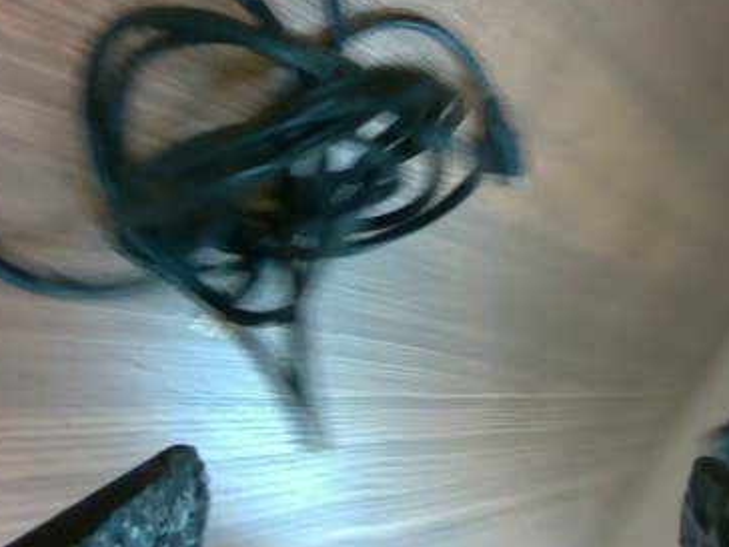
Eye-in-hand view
Q: which of the spot at pixel (659, 27) and the spot at pixel (317, 179) does the camera see from farther away
A: the spot at pixel (659, 27)
Q: From this vantage point, how far off is the spot at pixel (213, 479)?
A: 32.4 cm
Q: Which is nearer in depth, the spot at pixel (327, 347) or the spot at pixel (287, 237)?
A: the spot at pixel (287, 237)
Q: What's the distance from my viewpoint to the spot at pixel (575, 5)?
A: 30.7 cm
